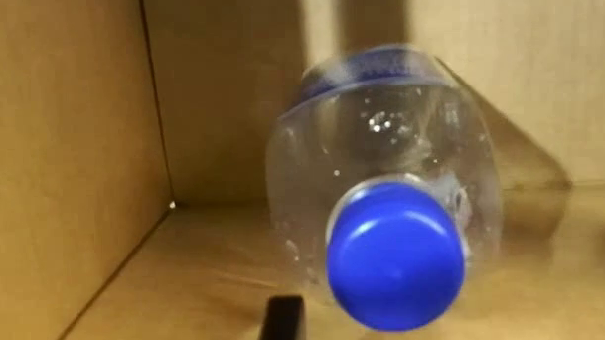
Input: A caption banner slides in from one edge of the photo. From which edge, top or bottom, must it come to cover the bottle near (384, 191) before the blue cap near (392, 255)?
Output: top
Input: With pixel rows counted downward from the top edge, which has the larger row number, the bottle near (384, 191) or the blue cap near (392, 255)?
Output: the blue cap
